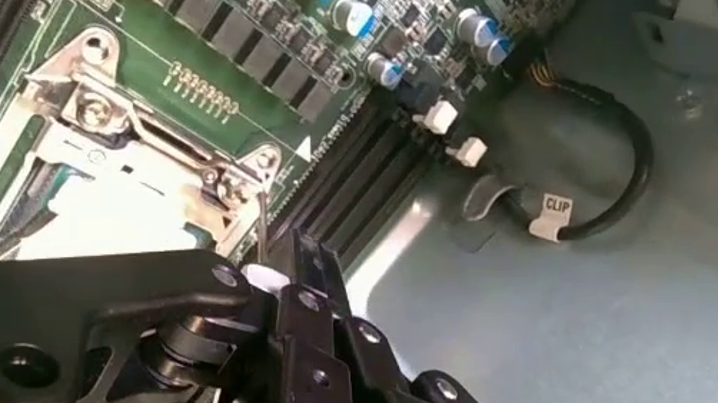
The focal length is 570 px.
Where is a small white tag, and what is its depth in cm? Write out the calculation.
Location: (557, 206)
Opposite edges: (542, 237), (561, 197)
Apparent size = √((561 - 542)² + (237 - 197)²) = 44 px
Actual size ≈ 1.3 cm
Depth = focal length · actual size / apparent size = 570 · 1.3 / 44 = 16.8 cm
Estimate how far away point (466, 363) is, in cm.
17.9
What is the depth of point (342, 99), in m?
0.166
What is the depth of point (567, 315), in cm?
16.2
